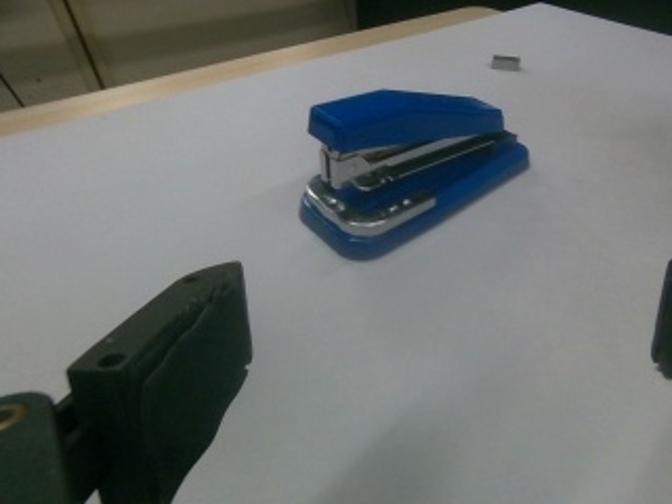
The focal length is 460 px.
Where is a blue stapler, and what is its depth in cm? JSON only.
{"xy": [421, 152], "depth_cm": 22.7}
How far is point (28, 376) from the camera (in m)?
0.16
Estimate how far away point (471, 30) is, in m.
0.47
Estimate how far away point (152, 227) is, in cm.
22.3
